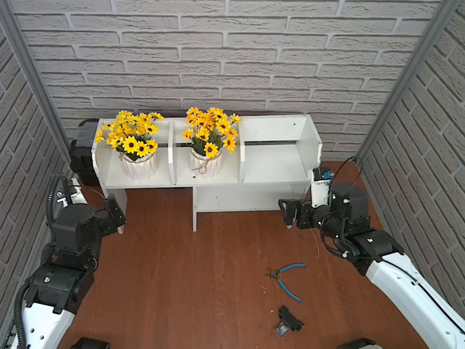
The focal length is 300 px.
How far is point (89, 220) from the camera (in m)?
0.500
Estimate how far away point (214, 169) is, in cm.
82.0
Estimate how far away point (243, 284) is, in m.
0.912
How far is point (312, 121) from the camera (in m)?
0.825
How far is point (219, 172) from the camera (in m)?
0.849
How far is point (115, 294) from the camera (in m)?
0.887
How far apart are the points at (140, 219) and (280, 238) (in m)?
0.481
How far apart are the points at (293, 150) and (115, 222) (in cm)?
57.0
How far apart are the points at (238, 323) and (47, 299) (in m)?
0.547
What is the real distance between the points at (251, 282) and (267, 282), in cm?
5.0
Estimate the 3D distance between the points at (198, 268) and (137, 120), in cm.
48.3
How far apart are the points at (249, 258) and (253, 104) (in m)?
0.541
